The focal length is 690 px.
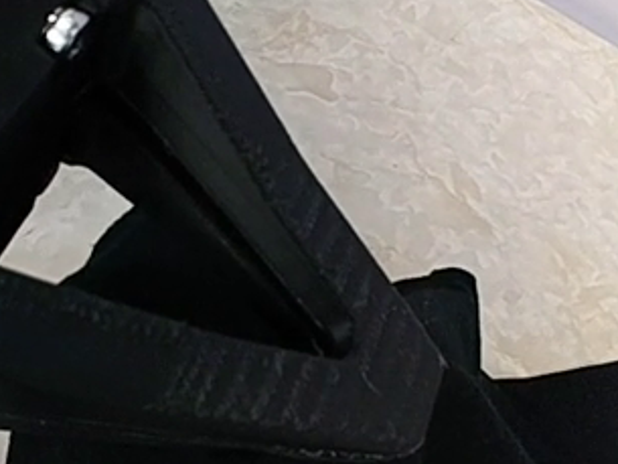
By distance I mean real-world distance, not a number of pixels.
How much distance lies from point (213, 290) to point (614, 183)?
0.384 metres

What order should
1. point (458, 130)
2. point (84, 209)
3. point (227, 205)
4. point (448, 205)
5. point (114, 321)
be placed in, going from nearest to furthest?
1. point (114, 321)
2. point (227, 205)
3. point (84, 209)
4. point (448, 205)
5. point (458, 130)

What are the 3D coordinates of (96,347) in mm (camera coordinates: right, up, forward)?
(-19, -11, 60)

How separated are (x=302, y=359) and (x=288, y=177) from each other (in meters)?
0.022

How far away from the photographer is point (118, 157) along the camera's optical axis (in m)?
0.094

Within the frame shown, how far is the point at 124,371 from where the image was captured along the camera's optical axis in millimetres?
62

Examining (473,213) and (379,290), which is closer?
(379,290)

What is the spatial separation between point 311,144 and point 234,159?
1.038 ft

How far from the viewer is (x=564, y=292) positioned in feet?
1.217

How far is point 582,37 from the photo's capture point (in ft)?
1.586

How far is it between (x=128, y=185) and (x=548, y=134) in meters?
0.381

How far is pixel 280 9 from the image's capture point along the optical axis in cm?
44.7

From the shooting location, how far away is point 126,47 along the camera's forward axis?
0.078 meters

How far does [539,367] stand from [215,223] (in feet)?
0.974

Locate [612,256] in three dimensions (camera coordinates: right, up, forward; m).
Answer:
(0.183, -0.012, 0.389)

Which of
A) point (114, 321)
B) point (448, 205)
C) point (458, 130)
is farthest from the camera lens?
point (458, 130)

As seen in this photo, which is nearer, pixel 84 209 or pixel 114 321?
pixel 114 321

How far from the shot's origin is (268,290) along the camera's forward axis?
9.2 cm

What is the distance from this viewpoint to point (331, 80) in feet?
1.378

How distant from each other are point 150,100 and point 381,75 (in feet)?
1.189

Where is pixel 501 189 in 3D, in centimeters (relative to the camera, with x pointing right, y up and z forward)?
(11.4, 2.6, 39.9)

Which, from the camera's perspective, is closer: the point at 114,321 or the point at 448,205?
the point at 114,321

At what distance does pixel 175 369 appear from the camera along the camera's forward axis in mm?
66
